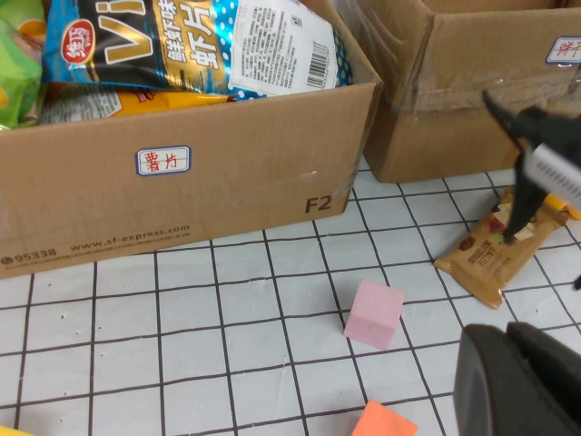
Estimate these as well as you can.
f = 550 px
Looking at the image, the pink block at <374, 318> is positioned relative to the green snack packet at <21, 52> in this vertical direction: down.
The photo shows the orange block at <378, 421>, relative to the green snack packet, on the right.
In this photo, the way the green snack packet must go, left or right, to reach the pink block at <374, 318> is right.
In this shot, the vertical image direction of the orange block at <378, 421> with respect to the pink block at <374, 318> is down.
